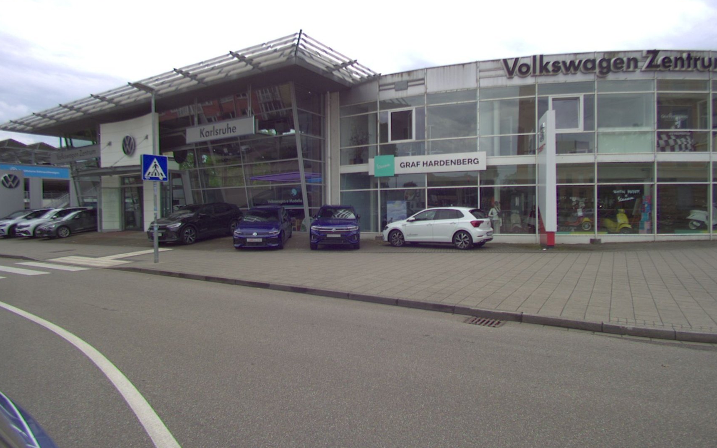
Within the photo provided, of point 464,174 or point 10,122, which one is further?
point 10,122

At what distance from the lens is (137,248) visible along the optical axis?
56.2 feet

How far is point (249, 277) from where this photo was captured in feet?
31.3

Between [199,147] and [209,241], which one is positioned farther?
[199,147]

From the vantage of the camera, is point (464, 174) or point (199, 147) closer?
point (464, 174)

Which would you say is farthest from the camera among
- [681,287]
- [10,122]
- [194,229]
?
[10,122]

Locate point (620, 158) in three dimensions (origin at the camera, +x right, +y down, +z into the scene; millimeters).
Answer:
(10076, -2451, 16142)

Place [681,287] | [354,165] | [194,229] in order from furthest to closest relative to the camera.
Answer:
[354,165] → [194,229] → [681,287]

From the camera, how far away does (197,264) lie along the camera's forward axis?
11756 mm

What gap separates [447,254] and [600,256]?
4357mm

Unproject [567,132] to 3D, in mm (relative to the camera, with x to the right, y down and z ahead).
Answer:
(8159, -3487, 16342)

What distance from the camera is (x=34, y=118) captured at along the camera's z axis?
2557 cm

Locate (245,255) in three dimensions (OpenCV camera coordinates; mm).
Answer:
(-3700, 1007, 13744)

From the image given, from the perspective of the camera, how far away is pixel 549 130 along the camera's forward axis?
14213mm

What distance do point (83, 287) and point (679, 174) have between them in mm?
21358

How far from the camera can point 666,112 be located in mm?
16865

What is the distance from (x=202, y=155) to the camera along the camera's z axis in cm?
2457

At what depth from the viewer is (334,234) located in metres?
14.1

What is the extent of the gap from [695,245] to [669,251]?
254 cm

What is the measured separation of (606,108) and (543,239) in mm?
8008

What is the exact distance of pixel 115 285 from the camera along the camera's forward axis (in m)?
9.15

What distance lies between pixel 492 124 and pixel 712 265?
987cm

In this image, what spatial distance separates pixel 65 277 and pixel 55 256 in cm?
644
